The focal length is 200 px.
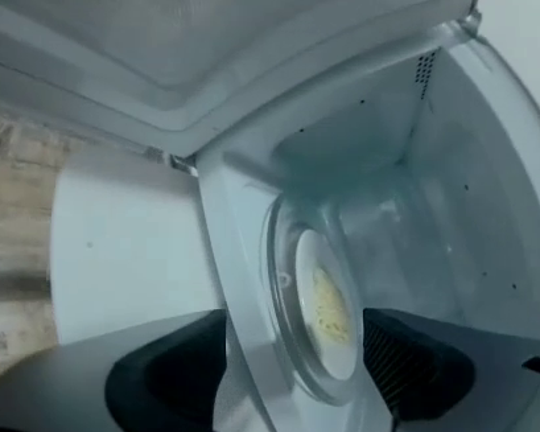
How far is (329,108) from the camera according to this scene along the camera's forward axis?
13.0cm

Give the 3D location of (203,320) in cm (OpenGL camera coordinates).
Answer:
(-2.9, -4.4, -7.8)

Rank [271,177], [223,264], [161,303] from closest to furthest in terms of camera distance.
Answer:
[161,303], [223,264], [271,177]

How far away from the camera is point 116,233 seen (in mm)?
112

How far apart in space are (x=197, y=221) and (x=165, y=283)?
0.061 meters

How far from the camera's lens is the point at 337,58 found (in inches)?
3.64

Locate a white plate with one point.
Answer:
(321, 308)

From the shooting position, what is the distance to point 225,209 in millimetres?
147

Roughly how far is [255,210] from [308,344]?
0.375 feet

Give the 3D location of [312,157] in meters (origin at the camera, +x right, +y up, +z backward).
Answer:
(0.044, 0.062, -0.203)

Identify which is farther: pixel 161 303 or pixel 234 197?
pixel 234 197

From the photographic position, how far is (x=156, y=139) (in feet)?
0.408

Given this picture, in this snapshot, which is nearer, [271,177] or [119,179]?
[119,179]

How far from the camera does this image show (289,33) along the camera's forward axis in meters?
0.078

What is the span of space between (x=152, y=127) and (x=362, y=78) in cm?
13.6

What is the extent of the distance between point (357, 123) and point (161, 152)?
0.162 metres

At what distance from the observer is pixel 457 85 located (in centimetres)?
8.0

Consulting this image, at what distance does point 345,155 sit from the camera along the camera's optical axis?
212 mm
